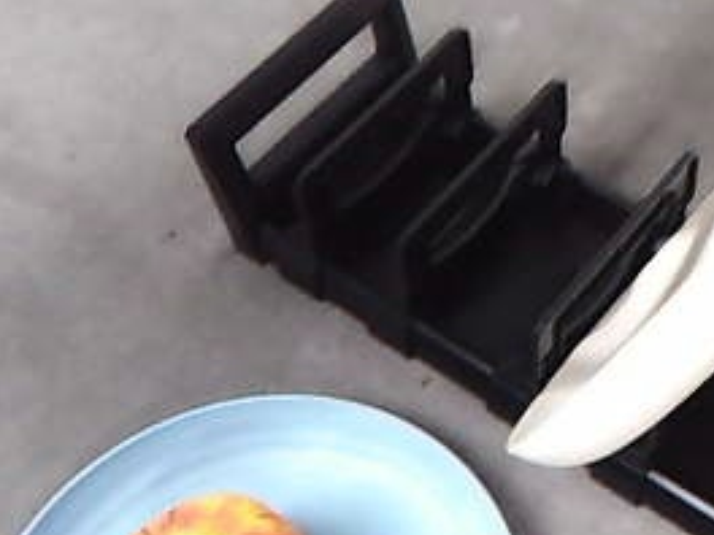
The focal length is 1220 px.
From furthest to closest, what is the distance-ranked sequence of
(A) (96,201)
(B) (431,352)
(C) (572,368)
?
1. (A) (96,201)
2. (B) (431,352)
3. (C) (572,368)

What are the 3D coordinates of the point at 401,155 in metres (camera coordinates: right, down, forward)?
(0.020, -0.049, 0.549)

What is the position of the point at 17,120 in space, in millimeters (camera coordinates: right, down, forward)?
(-160, -69, 638)

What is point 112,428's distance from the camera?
52.8 cm

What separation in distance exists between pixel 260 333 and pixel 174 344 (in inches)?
1.46

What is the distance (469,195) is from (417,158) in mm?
70

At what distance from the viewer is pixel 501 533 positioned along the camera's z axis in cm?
44.7

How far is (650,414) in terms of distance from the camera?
1.132 feet

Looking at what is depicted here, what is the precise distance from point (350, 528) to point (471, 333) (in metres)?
0.100

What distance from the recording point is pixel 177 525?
1.388 feet

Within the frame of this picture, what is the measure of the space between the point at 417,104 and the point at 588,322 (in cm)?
13.7

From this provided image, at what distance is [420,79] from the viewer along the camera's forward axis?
521 millimetres

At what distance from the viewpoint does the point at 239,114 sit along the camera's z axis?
1.696 ft

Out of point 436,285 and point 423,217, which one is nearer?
point 423,217

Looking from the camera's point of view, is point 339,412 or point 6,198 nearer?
point 339,412

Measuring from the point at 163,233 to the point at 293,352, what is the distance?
0.092m

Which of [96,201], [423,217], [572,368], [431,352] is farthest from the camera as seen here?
[96,201]

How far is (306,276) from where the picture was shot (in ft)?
1.778

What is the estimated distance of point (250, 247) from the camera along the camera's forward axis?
0.556 metres

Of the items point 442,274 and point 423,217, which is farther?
point 442,274

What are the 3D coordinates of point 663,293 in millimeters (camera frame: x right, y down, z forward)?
(86, 6, 337)

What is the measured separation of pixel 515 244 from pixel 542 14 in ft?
0.474

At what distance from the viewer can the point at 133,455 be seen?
492 mm
